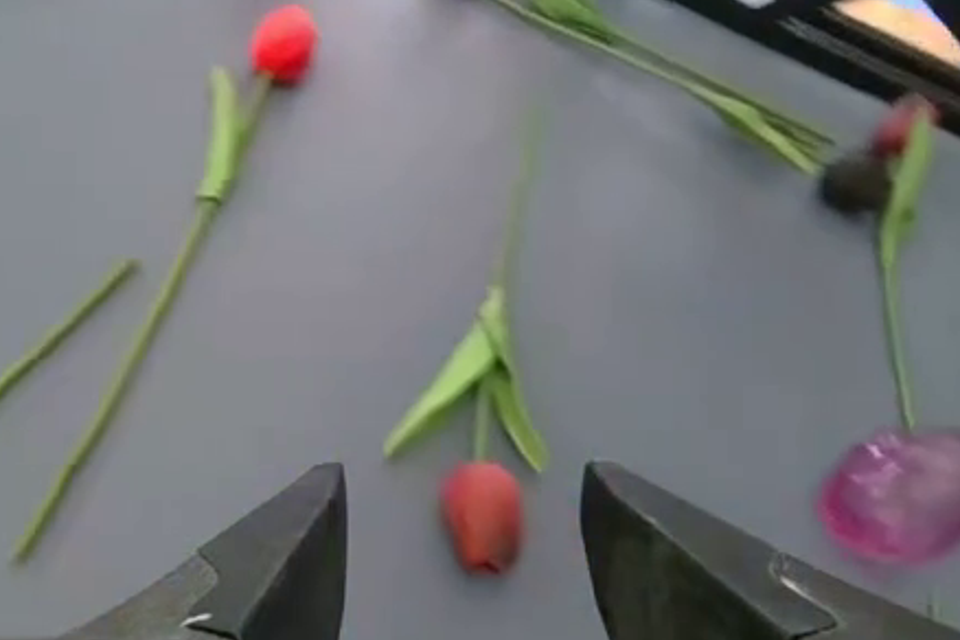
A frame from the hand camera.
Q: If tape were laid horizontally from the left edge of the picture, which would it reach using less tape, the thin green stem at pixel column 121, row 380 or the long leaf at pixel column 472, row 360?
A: the thin green stem
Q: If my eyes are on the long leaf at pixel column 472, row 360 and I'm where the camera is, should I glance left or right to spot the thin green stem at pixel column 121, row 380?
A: left
